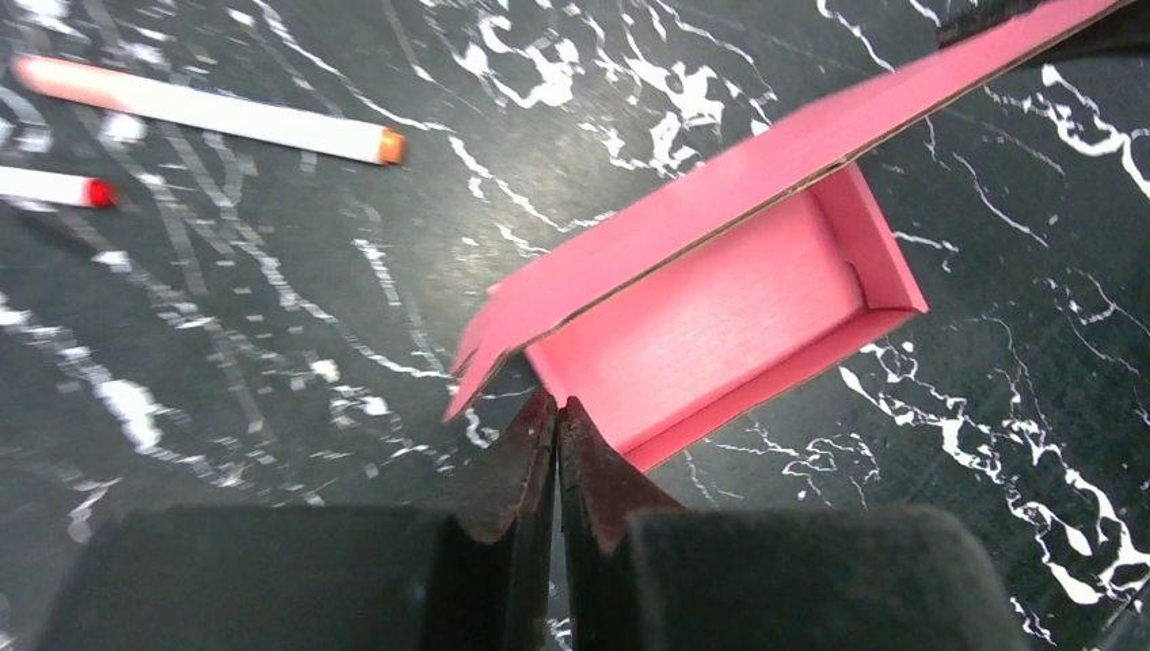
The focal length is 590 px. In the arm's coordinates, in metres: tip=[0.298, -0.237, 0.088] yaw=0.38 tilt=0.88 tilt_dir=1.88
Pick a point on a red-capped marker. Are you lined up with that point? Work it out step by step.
Red-capped marker: pixel (30, 183)
Going straight down, the gripper lands at: (541, 380)
Gap right in the image ≈ -0.173 m
Gap up in the image ≈ 0.067 m
Image right, in the arm's axes = (cos(yaw), sin(yaw)) = (cos(0.38), sin(0.38)) = (0.929, 0.371)
Image up, in the arm's axes = (-sin(yaw), cos(yaw)) = (-0.371, 0.929)
Move = gap right · image right + gap up · image up = -0.173 · (0.929, 0.371) + 0.067 · (-0.371, 0.929) = (-0.186, -0.002) m
Target = tip + move = (0.298, -0.237) + (-0.186, -0.002) = (0.112, -0.239) m
Length of the move = √((-0.186)² + (-0.002)²) = 0.186 m
Lined up (within 0.02 m)? 0.186 ≥ 0.02, so no
